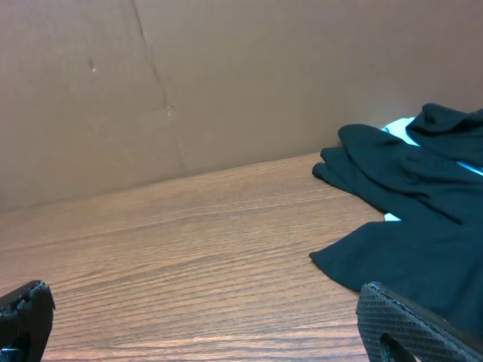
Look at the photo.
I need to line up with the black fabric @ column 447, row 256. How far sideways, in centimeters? 22.9 centimeters to the right.
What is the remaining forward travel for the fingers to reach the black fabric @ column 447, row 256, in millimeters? ~179 millimeters.
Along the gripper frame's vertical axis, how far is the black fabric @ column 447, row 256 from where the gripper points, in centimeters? 12.3 centimeters down.
